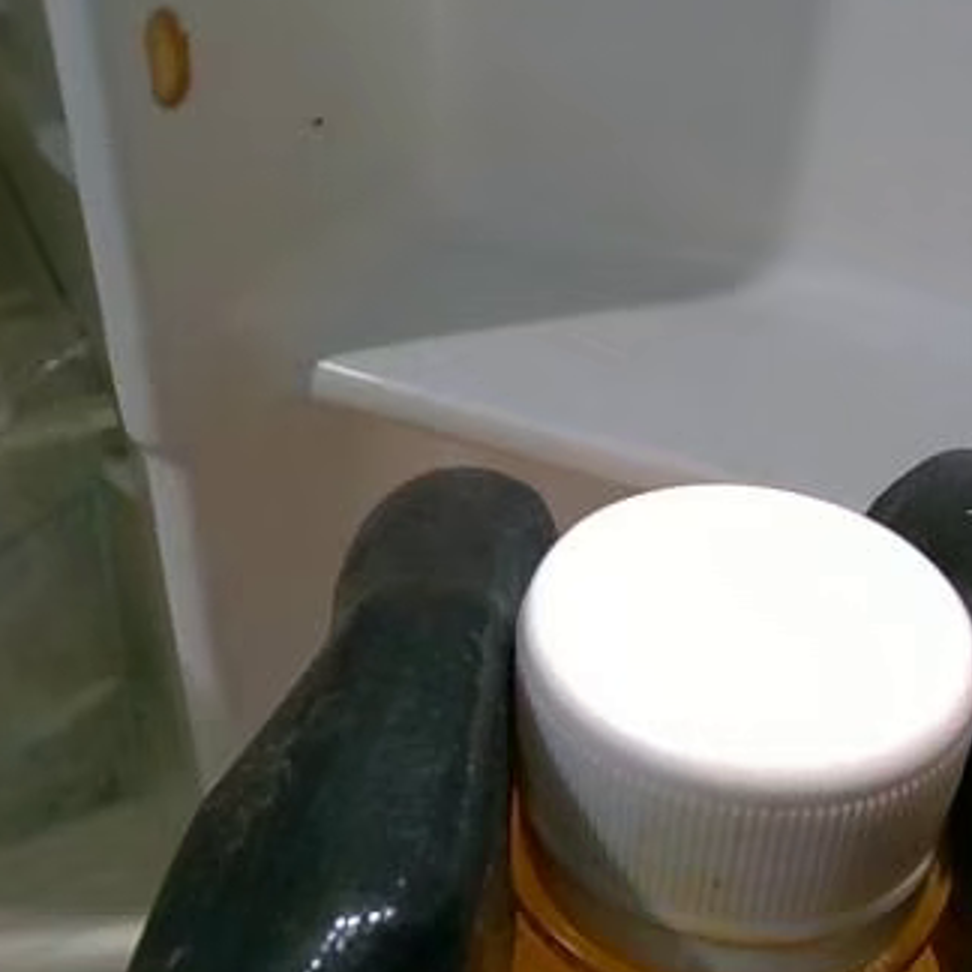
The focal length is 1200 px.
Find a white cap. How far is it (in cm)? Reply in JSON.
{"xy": [751, 667], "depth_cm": 6.9}
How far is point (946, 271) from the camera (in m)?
0.226
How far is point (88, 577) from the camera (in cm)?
48.8
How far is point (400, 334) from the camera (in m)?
0.218
